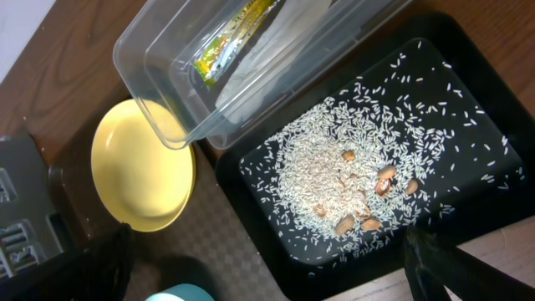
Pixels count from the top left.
Pushing the yellow plate near (144,172) to the black tray near (478,218) moves it, in depth from the camera, closer
On the horizontal axis of the image, the black tray near (478,218) is positioned relative to the gripper on the right.
The horizontal direction the black tray near (478,218) must move in the image to reach the yellow plate near (144,172) is left.
The way the yellow plate near (144,172) must go, vertically in the frame, to land at the black tray near (478,218) is down.
